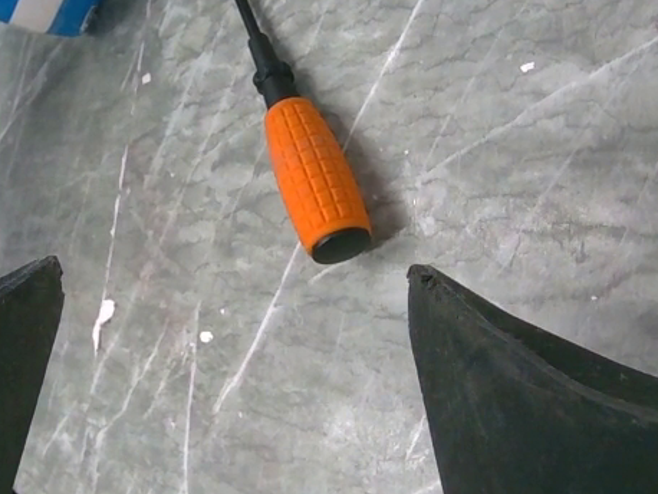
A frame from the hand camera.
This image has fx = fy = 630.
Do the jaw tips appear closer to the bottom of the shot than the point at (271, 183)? Yes.
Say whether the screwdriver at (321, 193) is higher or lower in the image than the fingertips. Higher.
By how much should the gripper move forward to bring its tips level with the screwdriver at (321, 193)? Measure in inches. About 2.3 in.
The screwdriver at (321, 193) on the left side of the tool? no
